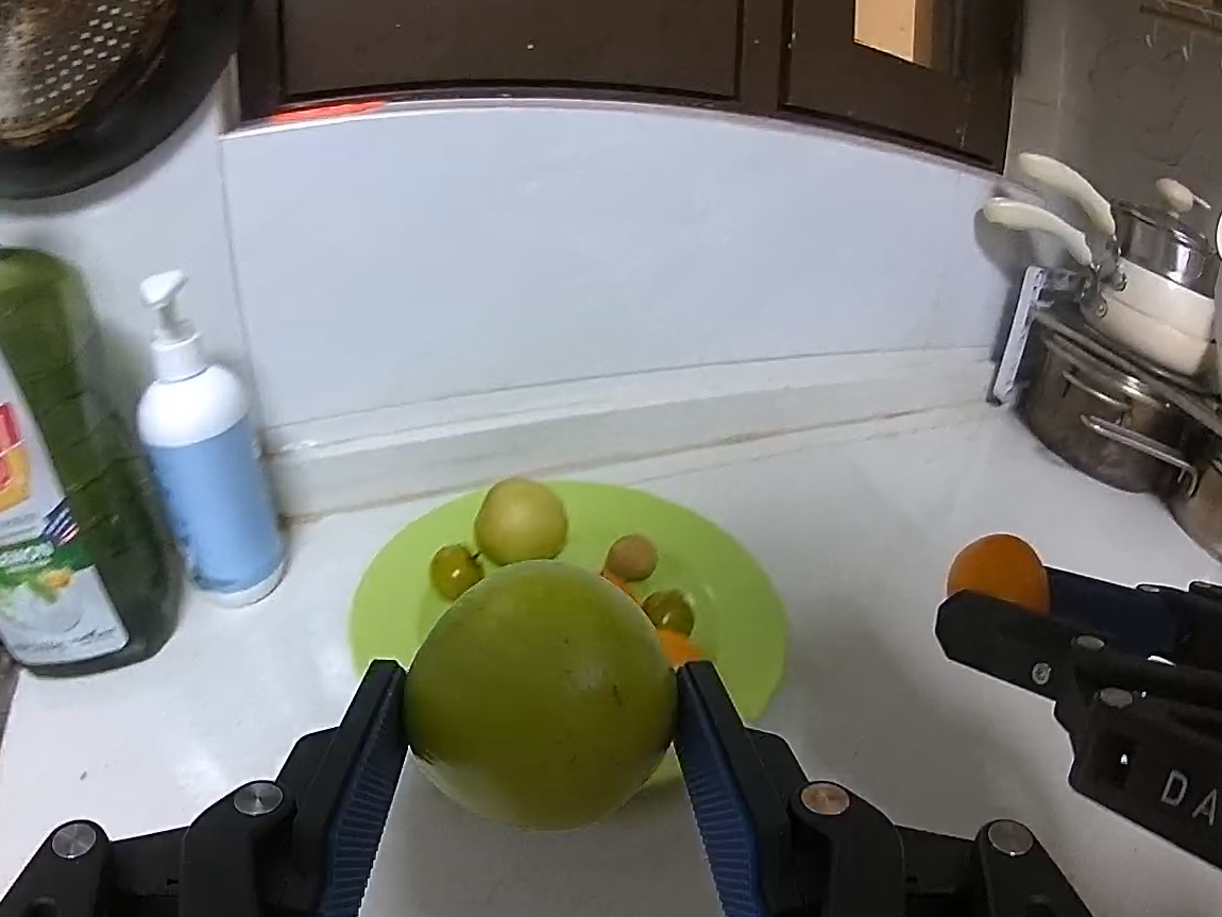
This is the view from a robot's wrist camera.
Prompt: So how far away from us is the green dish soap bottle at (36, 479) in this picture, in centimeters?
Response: Around 22.7 centimeters.

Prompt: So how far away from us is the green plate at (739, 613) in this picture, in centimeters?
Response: Around 33.0 centimeters.

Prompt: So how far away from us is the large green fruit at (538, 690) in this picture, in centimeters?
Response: Around 9.6 centimeters.

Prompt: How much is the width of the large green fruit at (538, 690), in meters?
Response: I'd estimate 0.044 meters.

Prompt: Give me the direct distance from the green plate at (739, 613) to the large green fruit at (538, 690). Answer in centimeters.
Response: Roughly 25.8 centimeters.

